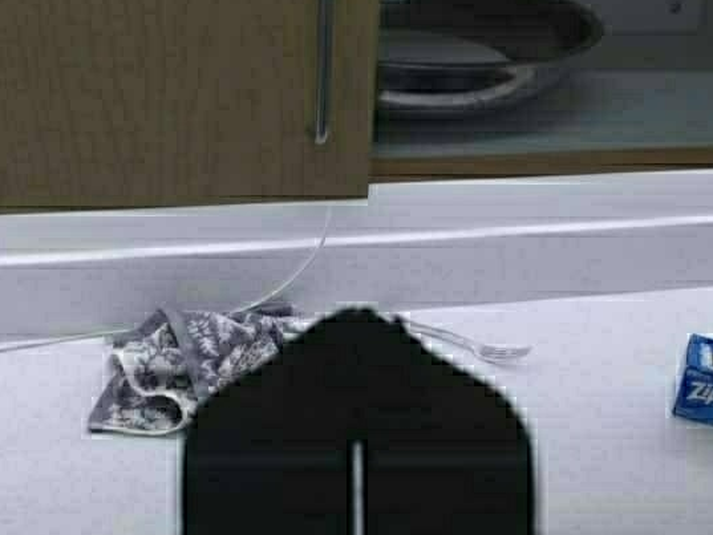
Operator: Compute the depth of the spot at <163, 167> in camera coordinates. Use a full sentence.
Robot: The camera sees the spot at <163, 167> at a depth of 0.518m.
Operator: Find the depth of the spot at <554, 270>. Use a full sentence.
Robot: The spot at <554, 270> lies at roughly 1.016m from the camera.
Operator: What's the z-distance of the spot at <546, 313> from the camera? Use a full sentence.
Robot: The image puts the spot at <546, 313> at a depth of 1.013m.
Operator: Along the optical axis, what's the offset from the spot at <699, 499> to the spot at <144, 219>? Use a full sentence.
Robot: The depth gap between the spot at <699, 499> and the farther spot at <144, 219> is 0.119m.
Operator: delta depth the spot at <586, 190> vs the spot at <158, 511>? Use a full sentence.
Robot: The front-to-back separation from the spot at <158, 511> back to the spot at <586, 190> is 0.264m.
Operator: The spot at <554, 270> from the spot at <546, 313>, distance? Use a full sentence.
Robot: Going straight from the spot at <554, 270> to the spot at <546, 313> covers 0.051m.
